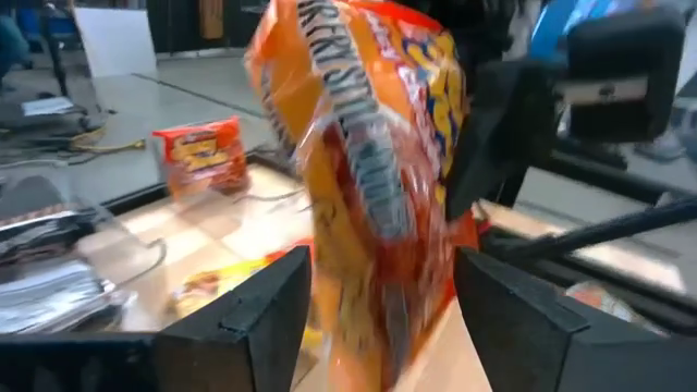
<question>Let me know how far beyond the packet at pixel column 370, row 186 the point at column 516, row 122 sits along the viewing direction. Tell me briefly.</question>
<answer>The point at column 516, row 122 sits 8.0 cm further back.</answer>
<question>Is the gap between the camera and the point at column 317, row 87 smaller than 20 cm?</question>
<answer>Yes.</answer>
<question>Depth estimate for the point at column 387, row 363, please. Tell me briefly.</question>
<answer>Approximately 10.9 cm.</answer>
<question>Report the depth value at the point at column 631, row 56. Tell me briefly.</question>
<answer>Roughly 14.9 cm from the viewpoint.</answer>
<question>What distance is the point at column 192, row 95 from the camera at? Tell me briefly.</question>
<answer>Around 382.1 cm.</answer>
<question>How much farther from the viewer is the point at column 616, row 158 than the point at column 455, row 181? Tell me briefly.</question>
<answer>About 61.9 cm.</answer>
